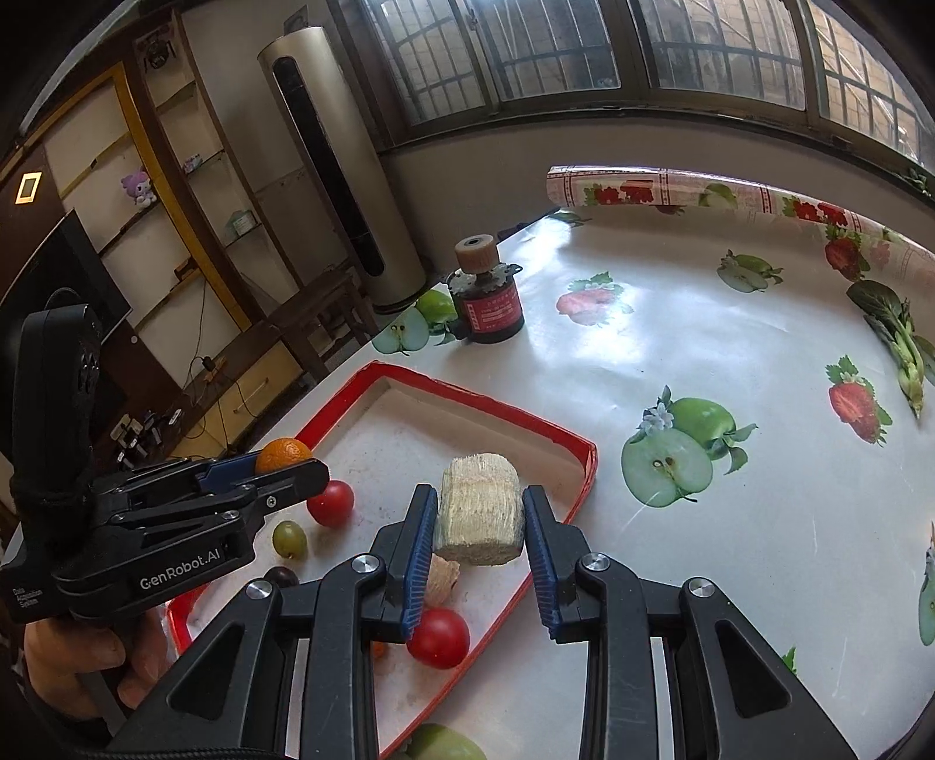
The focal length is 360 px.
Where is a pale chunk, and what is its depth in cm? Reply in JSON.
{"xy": [480, 507], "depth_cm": 11.1}
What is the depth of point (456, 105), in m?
1.378
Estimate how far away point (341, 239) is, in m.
1.706
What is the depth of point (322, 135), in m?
1.228
